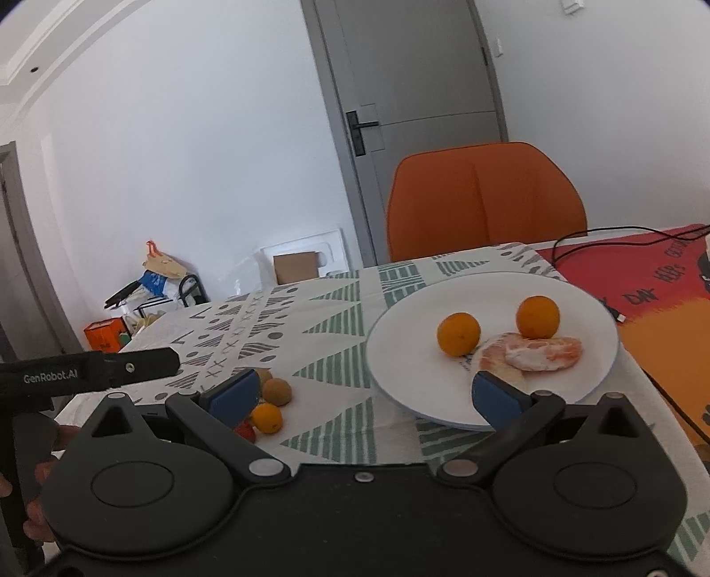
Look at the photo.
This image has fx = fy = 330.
- real distance point [490, 101] to the white plate @ [400, 355]: 164 cm
- closer to viewer point [490, 101] vs the white plate @ [400, 355]: the white plate @ [400, 355]
- point [519, 99] observed depth: 119 cm
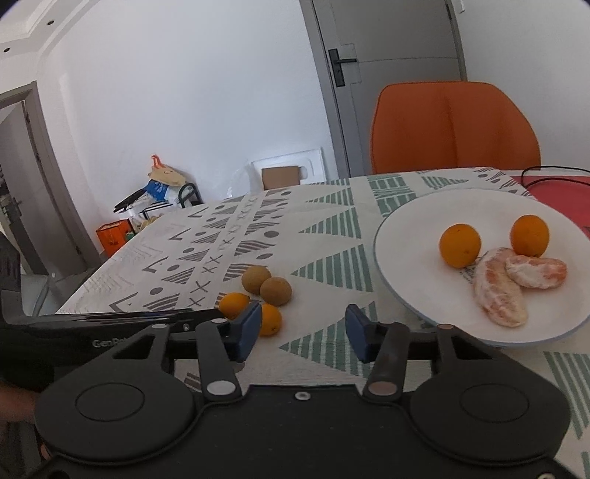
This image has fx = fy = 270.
- real distance point [475, 310] to the white plate @ [398, 235]: 10 cm
- closer to viewer the white plate @ [398, 235] vs point [422, 348]: point [422, 348]
- point [331, 58] observed depth: 129 cm
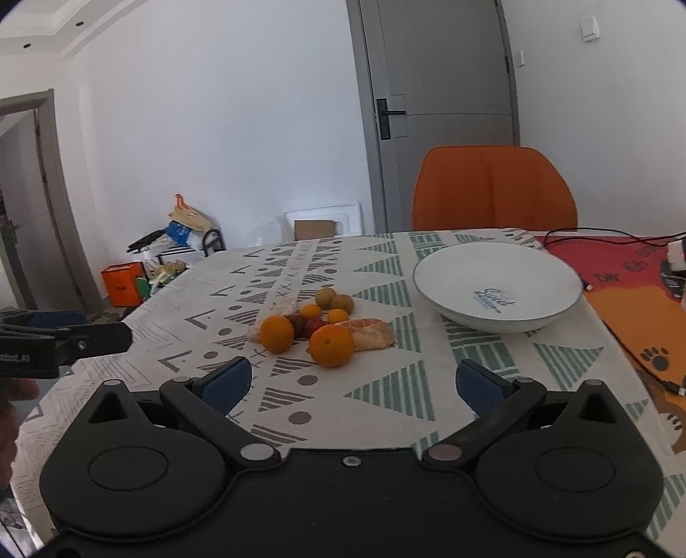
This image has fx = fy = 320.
- real distance the white bowl @ [463, 274] to point [293, 434]: 29 cm
- closer to viewer the white bowl @ [463, 274] vs point [501, 133]: the white bowl @ [463, 274]
- point [451, 220] observed depth: 79 cm
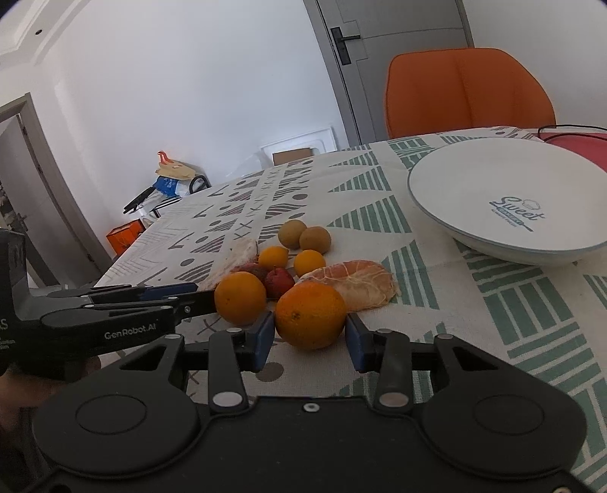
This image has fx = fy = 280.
- real distance the tablecloth @ [531, 315] to point [233, 363]: 16 cm
- closer to viewer point [153, 158] vs the tablecloth @ [531, 315]: the tablecloth @ [531, 315]
- point [318, 54] observed depth: 130 cm
